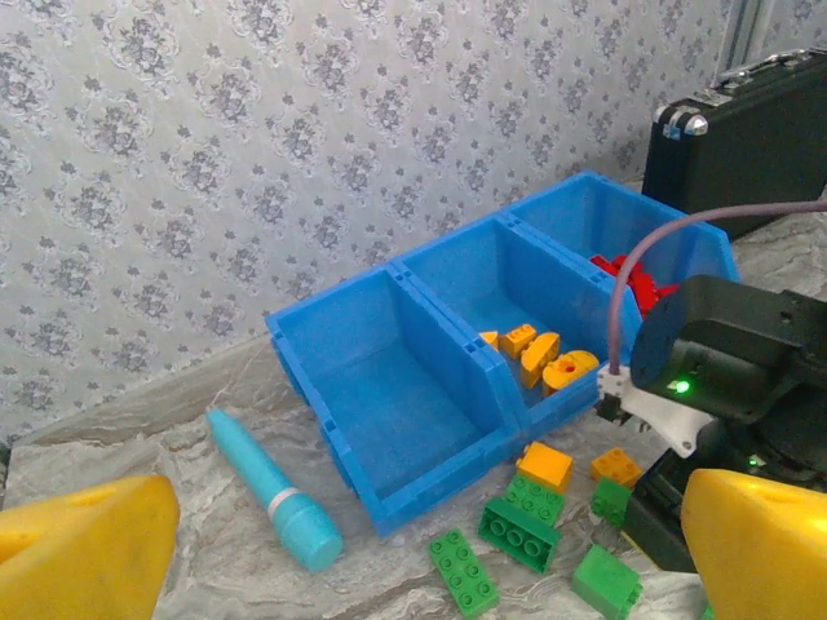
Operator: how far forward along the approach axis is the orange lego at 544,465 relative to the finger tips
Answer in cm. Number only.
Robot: 28.3
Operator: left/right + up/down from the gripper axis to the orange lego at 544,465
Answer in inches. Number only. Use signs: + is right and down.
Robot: +4.2, +9.8
